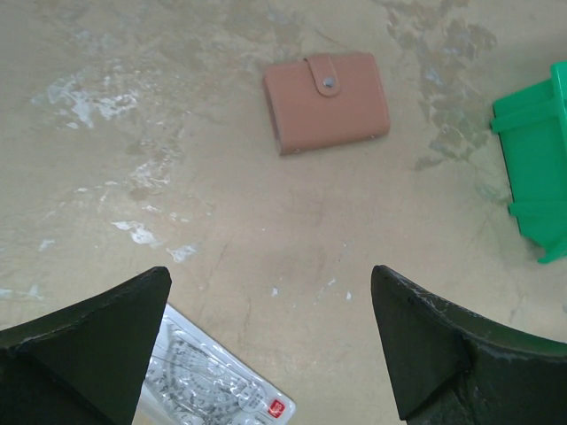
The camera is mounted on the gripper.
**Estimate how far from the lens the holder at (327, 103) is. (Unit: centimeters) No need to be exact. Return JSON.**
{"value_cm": 30}

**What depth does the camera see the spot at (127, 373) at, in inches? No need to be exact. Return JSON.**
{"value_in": 4}

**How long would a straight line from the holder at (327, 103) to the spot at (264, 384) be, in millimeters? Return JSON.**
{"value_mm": 256}

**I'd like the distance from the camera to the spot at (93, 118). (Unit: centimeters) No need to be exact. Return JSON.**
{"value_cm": 28}

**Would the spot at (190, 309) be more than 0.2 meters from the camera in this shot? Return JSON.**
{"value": true}

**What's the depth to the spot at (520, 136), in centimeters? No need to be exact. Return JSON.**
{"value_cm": 33}

